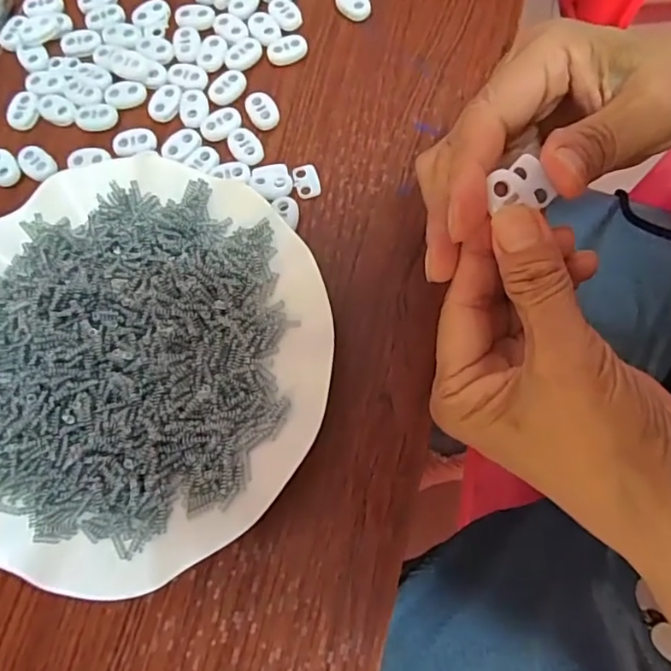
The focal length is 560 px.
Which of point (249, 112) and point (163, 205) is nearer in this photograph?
point (163, 205)

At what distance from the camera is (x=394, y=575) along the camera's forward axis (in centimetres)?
24.5

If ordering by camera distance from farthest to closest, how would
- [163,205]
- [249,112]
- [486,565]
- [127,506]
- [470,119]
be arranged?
[486,565]
[249,112]
[163,205]
[127,506]
[470,119]

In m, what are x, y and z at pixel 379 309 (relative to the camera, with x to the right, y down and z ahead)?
(0.022, -0.013, 0.276)

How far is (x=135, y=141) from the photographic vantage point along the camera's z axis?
0.991 ft

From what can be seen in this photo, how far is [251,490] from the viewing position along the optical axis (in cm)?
23.7

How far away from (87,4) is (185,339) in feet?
0.719

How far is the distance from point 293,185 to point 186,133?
65 mm

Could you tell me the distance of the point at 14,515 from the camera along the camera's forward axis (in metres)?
0.247

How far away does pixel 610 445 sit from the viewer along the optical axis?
0.544 ft

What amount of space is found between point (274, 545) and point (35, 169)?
0.751 feet

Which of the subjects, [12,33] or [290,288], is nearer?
[290,288]

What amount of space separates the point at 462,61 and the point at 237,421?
22.9 cm

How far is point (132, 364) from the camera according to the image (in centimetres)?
26.0

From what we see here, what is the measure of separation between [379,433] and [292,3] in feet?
0.805

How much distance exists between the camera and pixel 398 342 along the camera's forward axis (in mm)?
269

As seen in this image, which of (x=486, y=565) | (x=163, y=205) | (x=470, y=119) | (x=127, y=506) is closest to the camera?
(x=470, y=119)

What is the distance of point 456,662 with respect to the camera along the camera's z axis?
13.68 inches

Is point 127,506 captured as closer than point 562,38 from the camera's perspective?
No

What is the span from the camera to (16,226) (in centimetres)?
28.0

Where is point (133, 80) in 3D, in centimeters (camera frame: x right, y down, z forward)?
(-11.0, -14.0, 31.1)

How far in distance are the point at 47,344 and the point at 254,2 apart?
0.221 meters

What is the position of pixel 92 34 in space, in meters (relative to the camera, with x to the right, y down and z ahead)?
(-0.138, -0.172, 0.323)
